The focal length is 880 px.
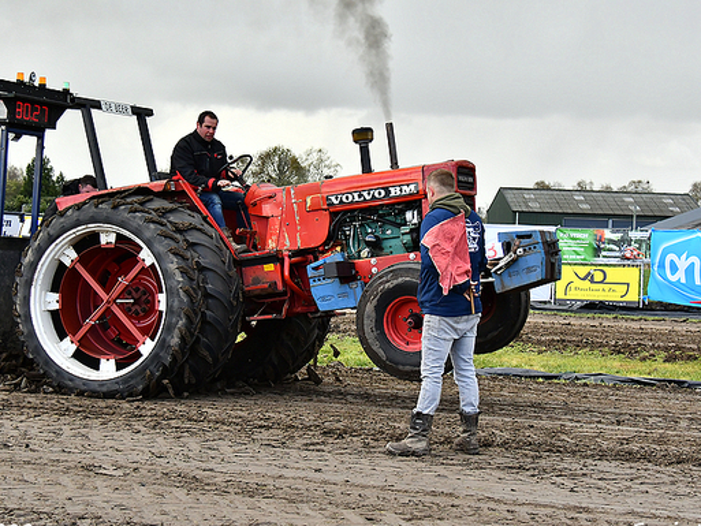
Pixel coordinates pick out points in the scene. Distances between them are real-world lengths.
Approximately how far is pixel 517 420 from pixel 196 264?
8.68 ft

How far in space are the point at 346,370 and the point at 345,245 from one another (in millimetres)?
2831

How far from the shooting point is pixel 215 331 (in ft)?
21.8

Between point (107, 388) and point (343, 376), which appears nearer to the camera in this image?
point (107, 388)

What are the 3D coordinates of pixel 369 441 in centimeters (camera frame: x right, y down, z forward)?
(12, 111, 548)

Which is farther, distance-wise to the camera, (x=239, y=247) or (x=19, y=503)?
(x=239, y=247)

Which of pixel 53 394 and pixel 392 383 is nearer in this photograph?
pixel 53 394

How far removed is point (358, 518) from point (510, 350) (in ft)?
27.9

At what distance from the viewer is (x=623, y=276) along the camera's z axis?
20211mm

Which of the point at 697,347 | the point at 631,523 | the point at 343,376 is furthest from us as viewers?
the point at 697,347

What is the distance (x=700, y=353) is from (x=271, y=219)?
7.70 metres

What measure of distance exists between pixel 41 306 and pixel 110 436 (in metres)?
2.23

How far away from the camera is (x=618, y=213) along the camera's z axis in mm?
62801

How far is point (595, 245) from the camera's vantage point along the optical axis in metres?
20.9

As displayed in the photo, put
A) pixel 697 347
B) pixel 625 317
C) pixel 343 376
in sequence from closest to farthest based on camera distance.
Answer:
pixel 343 376, pixel 697 347, pixel 625 317

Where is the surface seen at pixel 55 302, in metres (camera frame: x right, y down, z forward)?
(-2.47, 0.33, 7.29)

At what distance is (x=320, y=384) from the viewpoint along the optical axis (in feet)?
27.6

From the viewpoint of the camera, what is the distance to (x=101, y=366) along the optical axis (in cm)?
702

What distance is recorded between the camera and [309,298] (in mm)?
7253

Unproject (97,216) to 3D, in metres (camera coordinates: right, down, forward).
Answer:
(-2.06, -0.38, 7.10)

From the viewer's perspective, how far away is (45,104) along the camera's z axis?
7.91m

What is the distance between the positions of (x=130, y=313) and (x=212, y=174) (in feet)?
4.51

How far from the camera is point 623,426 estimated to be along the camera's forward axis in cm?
636
